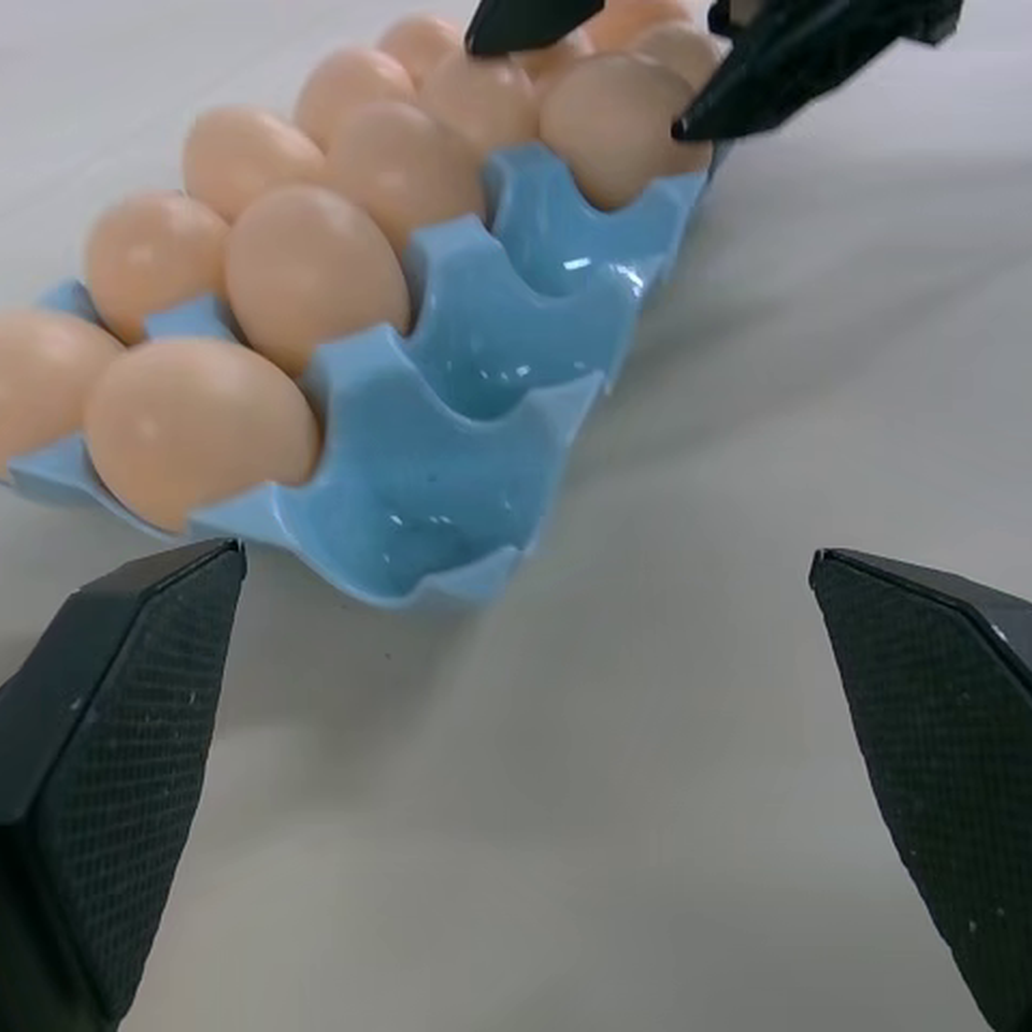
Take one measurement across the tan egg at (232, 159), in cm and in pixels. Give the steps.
Physical span ≈ 3.2 cm
Edge pixels: (186, 181), (297, 129)
Span in the image = sqrt((297 - 186)^2 + (181 - 129)^2) = 123 px
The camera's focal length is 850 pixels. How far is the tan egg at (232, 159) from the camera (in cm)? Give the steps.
Depth = focal length * physical span / span in the image = 850 * 3.2 / 123 = 22.1 cm
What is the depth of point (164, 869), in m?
0.076
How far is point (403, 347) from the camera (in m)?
0.174
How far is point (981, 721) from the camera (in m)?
0.070
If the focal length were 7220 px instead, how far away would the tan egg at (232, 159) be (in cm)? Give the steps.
Depth = focal length * physical span / span in the image = 7220 * 3.2 / 123 = 187.8 cm
